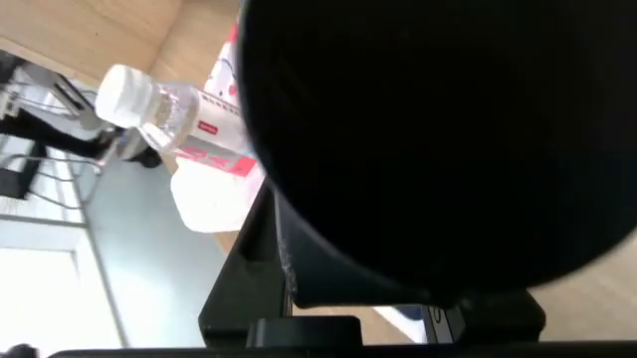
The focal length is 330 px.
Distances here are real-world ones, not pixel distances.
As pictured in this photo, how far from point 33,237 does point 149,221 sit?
1.014 metres

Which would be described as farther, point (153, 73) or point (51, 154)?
point (51, 154)

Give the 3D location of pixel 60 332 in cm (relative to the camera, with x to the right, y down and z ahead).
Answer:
(-159.0, 95.0, 197.9)

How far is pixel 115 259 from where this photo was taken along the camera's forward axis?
7.010 ft

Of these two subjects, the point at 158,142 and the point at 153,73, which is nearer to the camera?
the point at 158,142

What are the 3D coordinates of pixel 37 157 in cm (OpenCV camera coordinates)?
(-217.3, -15.8, 248.3)

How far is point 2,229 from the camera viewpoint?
2170mm

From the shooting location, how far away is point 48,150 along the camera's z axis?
8.365 ft

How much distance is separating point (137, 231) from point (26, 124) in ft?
3.797

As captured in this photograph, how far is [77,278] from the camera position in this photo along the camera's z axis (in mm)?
2312

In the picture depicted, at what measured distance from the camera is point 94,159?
8.549 feet

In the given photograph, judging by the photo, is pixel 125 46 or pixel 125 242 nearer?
pixel 125 46

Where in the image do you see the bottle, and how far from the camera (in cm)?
[169, 114], 22.3 cm

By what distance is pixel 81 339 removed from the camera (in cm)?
199.2

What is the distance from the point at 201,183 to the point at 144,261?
1877 millimetres

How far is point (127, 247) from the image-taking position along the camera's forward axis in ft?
6.875

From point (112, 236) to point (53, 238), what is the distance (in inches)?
20.91

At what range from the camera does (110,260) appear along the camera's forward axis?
7.111 ft
